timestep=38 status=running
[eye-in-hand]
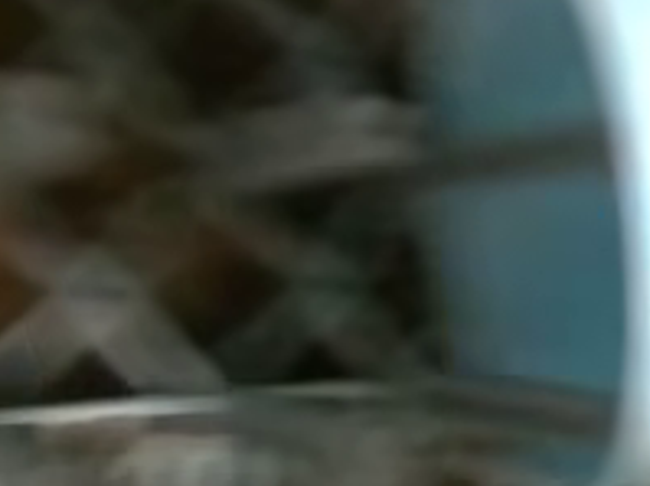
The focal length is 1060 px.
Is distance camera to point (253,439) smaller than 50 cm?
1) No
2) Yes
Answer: 2)
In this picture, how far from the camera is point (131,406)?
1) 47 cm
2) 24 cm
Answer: 2)
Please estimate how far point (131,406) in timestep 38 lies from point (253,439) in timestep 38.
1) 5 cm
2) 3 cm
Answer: 2)
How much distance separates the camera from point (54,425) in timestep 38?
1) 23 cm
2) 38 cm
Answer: 1)
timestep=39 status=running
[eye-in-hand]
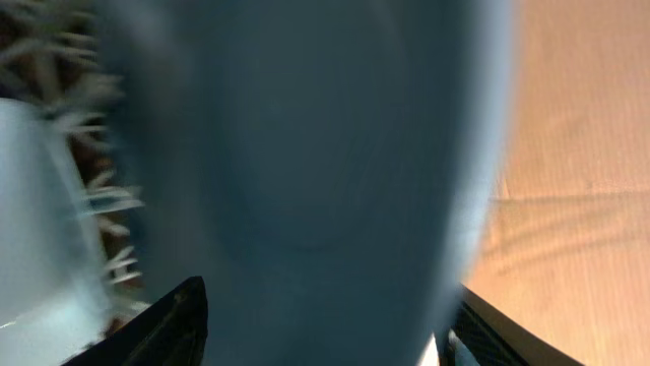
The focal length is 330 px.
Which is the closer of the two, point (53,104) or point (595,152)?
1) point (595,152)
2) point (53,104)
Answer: 2)
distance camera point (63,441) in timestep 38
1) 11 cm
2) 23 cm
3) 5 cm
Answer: 2)
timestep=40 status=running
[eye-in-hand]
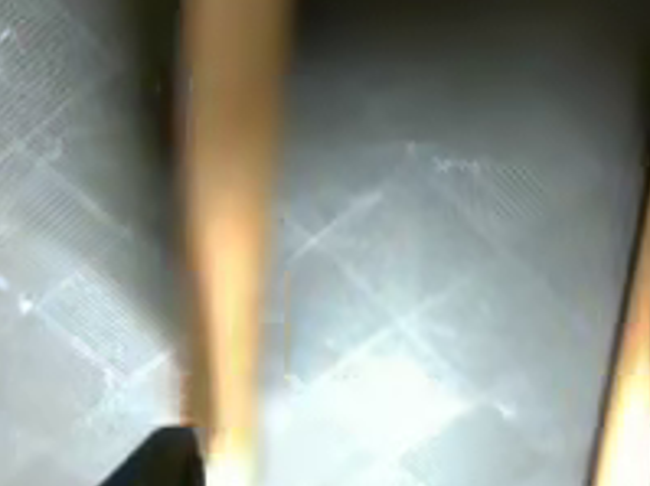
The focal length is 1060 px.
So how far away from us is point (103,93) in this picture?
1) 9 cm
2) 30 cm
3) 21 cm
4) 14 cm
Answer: 1)
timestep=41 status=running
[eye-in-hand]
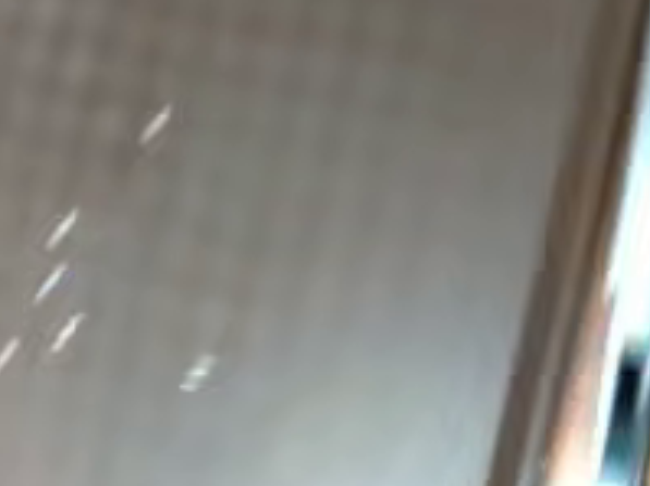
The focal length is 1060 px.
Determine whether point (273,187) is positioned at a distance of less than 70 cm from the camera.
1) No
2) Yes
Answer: 2)
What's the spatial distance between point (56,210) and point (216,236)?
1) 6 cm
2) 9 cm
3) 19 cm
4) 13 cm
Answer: 1)
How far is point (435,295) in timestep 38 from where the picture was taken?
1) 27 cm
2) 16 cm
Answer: 1)
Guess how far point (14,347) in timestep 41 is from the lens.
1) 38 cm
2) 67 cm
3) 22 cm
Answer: 1)
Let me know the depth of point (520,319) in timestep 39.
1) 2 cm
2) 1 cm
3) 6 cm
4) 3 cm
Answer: 3)
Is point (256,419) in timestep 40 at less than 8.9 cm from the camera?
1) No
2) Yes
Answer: 1)
